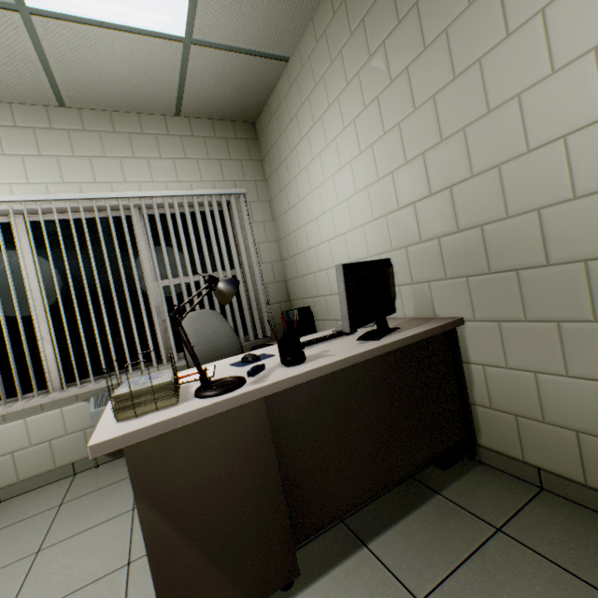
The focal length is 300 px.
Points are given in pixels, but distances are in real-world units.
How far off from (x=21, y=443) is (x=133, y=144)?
9.51 ft

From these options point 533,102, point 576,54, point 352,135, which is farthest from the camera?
point 352,135

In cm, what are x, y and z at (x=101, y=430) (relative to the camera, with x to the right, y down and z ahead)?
(-67, 45, 102)

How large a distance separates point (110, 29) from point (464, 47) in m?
2.36

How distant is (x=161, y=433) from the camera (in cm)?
99

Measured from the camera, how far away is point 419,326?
169 centimetres

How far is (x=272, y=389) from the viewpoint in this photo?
1177mm

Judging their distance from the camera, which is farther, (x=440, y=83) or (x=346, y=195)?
(x=346, y=195)

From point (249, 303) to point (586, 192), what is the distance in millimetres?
2977

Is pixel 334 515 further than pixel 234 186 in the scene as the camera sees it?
No

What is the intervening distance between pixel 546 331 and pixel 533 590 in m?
0.98

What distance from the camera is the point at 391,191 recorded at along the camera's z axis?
2.00m

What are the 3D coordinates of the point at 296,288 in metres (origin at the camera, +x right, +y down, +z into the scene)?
(-0.03, -0.13, 3.50)

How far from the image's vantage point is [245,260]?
3.33m

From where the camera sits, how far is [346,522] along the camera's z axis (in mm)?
1524

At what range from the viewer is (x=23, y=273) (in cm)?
269

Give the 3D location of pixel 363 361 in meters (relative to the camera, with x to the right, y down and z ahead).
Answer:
(0.32, 0.31, 1.50)

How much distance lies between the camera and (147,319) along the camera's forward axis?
3143 mm

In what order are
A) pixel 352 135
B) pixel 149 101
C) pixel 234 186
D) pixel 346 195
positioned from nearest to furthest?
pixel 352 135
pixel 346 195
pixel 149 101
pixel 234 186

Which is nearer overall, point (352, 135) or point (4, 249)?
point (352, 135)

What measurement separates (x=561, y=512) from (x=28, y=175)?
4.31 m

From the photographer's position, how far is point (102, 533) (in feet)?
5.95

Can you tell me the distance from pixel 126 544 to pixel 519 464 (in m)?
2.19
